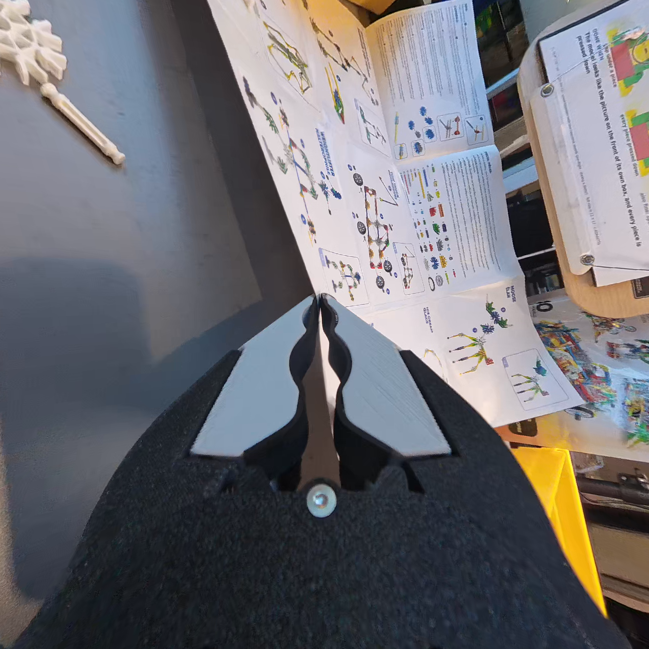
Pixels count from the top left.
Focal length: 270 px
I want the one farther from the camera, the rod seen at (82, 124) or the printed card seen at (597, 158). the printed card
More than 8in between the camera and the snowflake seen at (31, 45)? Write 1 for yes and 0 for no. 0
what is distance of the wooden stand seen at (547, 210) to the camera
A rough figure will do. 13in
Say which is nearer to the lens: the surface at (615, 76) or the surface at (188, 421). the surface at (188, 421)
Find the distance between the surface at (125, 120) and the printed card seen at (597, 158). A rough figure will do. 17in
Roughly how far is the snowflake seen at (31, 45) from the wooden stand seen at (547, 210) in the actual scene? A rough figure will do. 18in
Tell me the distance from the camera to the surface at (102, 337). A rough figure will do. 5in
Tell me the distance from the camera to the surface at (1, 348). A rough figure will do. 4in
